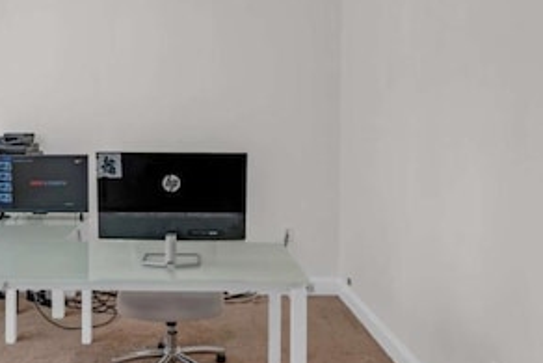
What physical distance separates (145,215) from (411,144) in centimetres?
140

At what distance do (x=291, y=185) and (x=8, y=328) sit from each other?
2.13 meters

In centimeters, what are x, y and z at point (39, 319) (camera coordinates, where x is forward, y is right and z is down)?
(358, -150, 89)

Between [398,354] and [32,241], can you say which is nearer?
[32,241]

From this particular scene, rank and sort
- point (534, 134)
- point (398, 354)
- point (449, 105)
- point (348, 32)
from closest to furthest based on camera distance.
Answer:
point (534, 134)
point (449, 105)
point (398, 354)
point (348, 32)

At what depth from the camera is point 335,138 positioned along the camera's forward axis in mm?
4254

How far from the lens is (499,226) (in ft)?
7.07

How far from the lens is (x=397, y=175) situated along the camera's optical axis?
10.3 ft

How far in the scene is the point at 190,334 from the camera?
3483mm

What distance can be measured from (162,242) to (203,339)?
1.02m

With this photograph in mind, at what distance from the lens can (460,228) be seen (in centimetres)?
244

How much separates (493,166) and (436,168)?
47 centimetres

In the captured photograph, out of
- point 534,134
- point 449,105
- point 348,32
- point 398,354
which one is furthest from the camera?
point 348,32

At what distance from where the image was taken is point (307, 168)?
167 inches

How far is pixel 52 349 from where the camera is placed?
3127mm

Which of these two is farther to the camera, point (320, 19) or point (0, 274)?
point (320, 19)

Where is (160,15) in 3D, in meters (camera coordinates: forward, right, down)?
(4.00, -0.81, -1.21)

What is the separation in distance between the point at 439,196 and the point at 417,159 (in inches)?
11.5

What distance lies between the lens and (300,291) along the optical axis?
211 cm

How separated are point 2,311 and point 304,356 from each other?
2488 mm

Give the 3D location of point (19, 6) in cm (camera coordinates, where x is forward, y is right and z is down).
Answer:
(385, -185, -128)

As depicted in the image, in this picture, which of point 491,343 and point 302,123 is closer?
point 491,343

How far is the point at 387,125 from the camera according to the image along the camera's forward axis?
3276 millimetres
